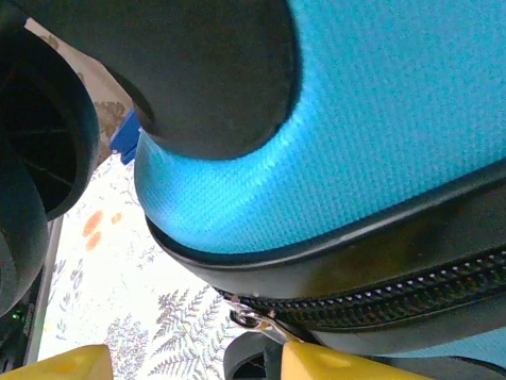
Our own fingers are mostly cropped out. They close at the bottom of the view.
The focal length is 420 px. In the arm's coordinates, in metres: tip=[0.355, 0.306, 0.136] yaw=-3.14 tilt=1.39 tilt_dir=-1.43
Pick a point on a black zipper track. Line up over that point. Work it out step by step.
Black zipper track: at (500, 270)
Going straight down, the gripper lands at: (197, 362)
Offset right in the image: about 0.060 m
Offset up in the image: about -0.009 m, ignoring height (the point only appears above the landing spot because of the viewpoint)
Image right, in the arm's axes = (cos(yaw), sin(yaw)) = (cos(-3.14), sin(-3.14)) = (-1.000, -0.002)
Image up, in the arm's axes = (-sin(yaw), cos(yaw)) = (0.002, -1.000)
Move = offset right * image right + offset up * image up = 0.060 * (-1.000, -0.002) + (-0.009) * (0.002, -1.000) = (-0.060, 0.009) m
New position = tip + move = (0.355, 0.306) + (-0.060, 0.009) = (0.295, 0.315) m
Length of the move = sqrt((-0.060)^2 + 0.009^2) = 0.061 m
Lined up already (within 0.02 m)? 0.061 >= 0.02, so no
